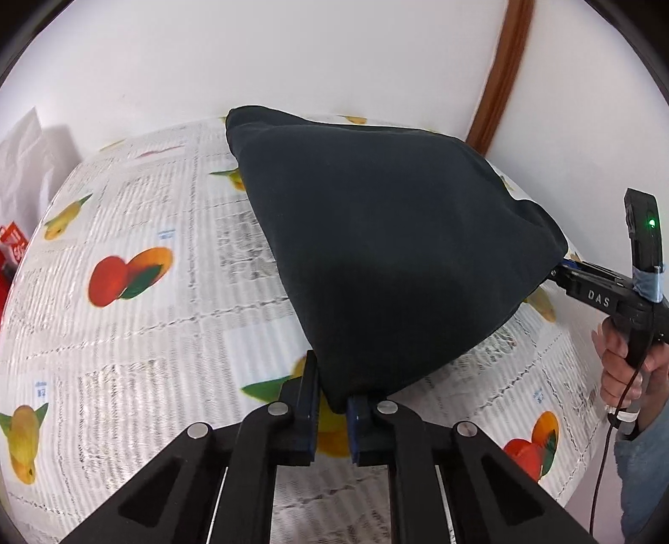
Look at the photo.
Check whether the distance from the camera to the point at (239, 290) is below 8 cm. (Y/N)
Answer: N
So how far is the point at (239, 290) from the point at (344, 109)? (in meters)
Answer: Around 0.493 m
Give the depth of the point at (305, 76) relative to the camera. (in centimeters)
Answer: Around 40.0 cm
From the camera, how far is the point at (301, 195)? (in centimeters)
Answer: Around 15.2 cm
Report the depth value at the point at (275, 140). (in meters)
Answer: Around 0.184 m
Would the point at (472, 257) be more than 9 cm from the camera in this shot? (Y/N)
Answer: Y
